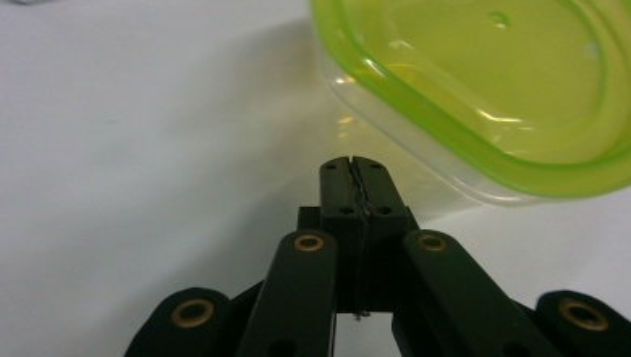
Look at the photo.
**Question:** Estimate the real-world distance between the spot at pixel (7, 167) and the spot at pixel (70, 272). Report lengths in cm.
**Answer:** Approx. 4.3 cm

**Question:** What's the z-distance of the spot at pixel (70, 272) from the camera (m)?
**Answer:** Approx. 0.106 m

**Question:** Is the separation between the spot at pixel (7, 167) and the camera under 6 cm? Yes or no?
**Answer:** No

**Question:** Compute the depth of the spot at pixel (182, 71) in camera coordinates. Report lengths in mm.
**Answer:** Approx. 143 mm

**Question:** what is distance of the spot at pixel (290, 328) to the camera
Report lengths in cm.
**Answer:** Approx. 5.2 cm

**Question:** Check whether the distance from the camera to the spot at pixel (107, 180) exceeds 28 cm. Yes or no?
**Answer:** No

